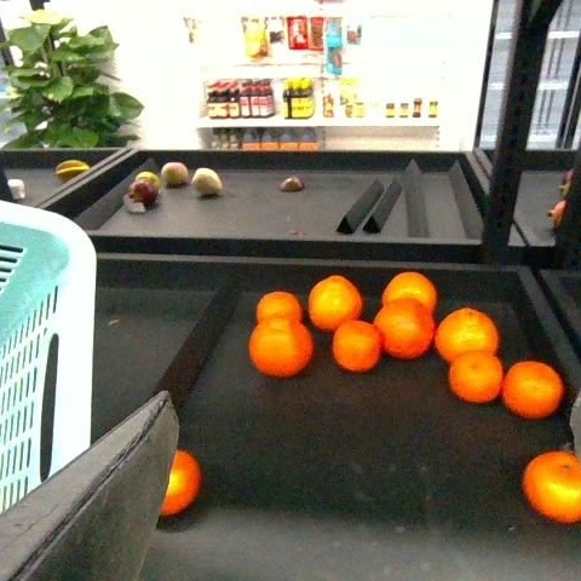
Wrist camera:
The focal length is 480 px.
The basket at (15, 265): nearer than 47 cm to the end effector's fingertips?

Yes.

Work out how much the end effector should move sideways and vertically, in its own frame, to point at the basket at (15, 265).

Left 24.2 cm, down 9.1 cm.

